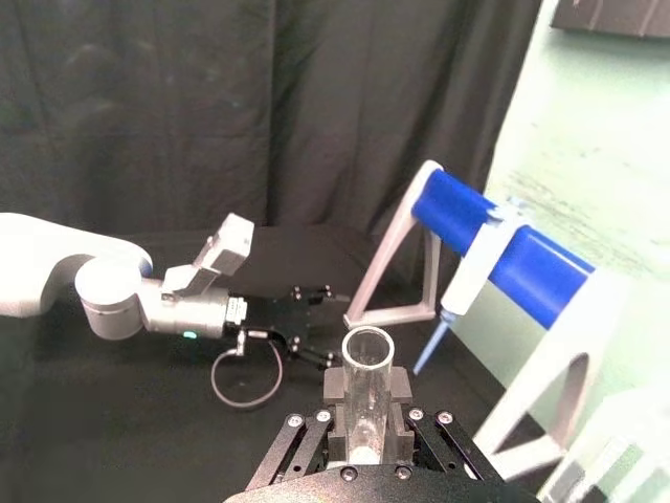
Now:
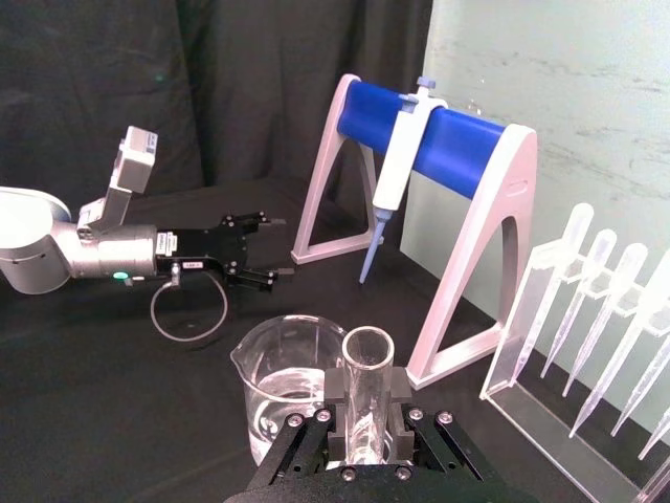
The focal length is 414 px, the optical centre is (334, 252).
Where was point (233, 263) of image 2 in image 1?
[297, 339]
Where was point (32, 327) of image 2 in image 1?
[98, 360]
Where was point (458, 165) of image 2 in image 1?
[535, 288]
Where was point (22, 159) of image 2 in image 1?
[107, 183]
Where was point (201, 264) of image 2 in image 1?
[266, 334]
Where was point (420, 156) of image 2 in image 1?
[497, 268]
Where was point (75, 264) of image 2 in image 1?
[153, 321]
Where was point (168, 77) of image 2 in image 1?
[252, 124]
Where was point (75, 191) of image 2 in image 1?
[148, 215]
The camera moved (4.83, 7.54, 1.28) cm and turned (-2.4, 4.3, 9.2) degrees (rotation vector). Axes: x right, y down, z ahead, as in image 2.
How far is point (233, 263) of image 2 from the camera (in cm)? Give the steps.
Same point in image 1: (297, 339)
Lens distortion: small
Without the rotation = (297, 339) rotated by (2.4, -4.3, -9.2) degrees = (279, 329)
Parallax in y = 329 - 263 = 66 px
Pixels from centre = 329 - 252 = 77 px
Depth = (focal length × move down - pixels from centre × move ahead) / parallax = (414 × 7.54 - 77 × 1.28) / 66 = (3121.56 - 98.56) / 66 = 3023 / 66 = 45.8 cm
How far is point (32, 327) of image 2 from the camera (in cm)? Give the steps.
Same point in image 1: (98, 360)
Lens distortion: small
Without the rotation = (98, 360) rotated by (2.4, -4.3, -9.2) degrees = (78, 386)
Parallax in y = 386 - 327 = 59 px
Pixels from centre = 386 - 252 = 134 px
Depth = (focal length × move down - pixels from centre × move ahead) / parallax = (414 × 7.54 - 134 × 1.28) / 59 = (3121.56 - 171.52) / 59 = 2950.04 / 59 = 50.0 cm
